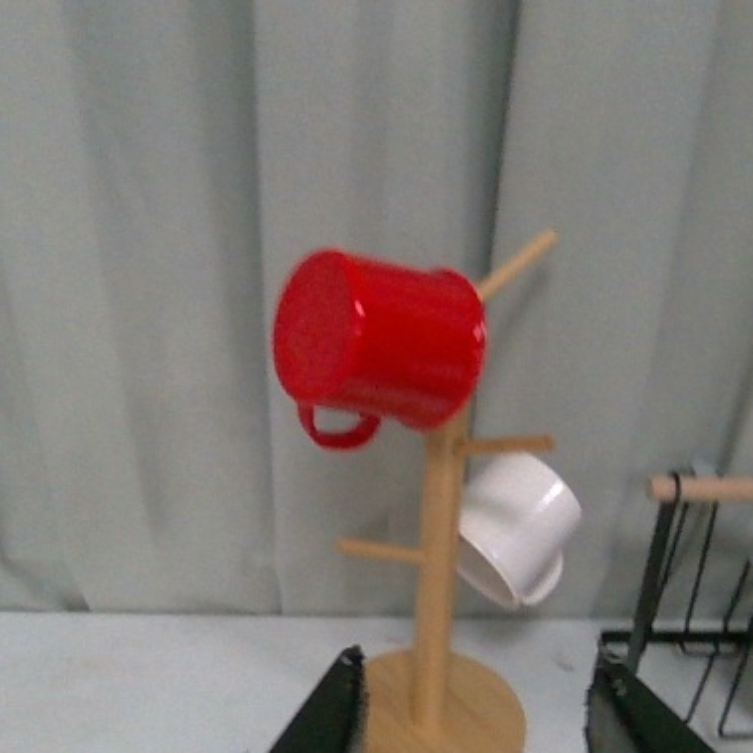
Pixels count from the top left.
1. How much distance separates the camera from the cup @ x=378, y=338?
30.6 cm or so.
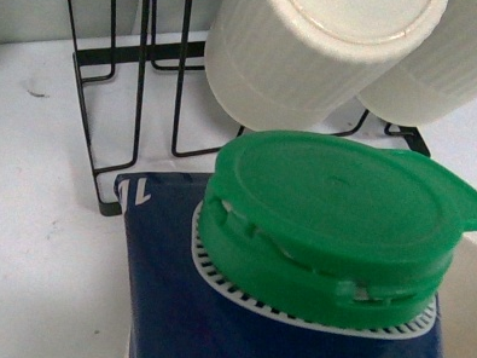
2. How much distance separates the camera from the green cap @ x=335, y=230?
8.8 cm or so.
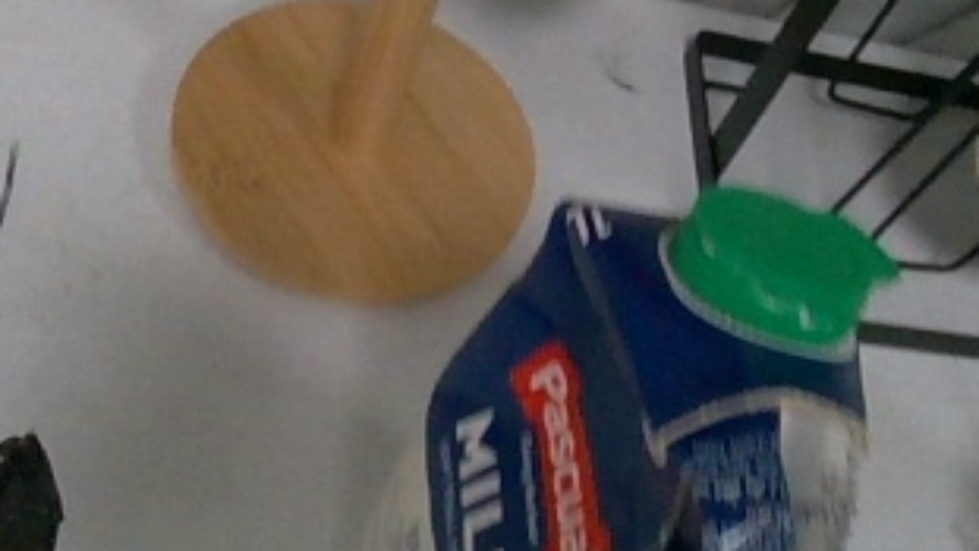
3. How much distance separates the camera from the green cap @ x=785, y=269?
18.6 cm or so.
